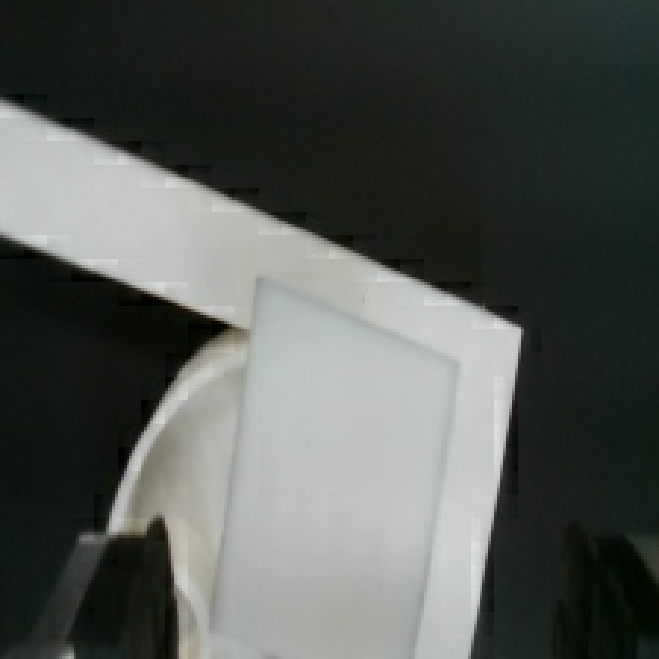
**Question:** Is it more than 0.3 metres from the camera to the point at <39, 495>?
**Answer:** Nope

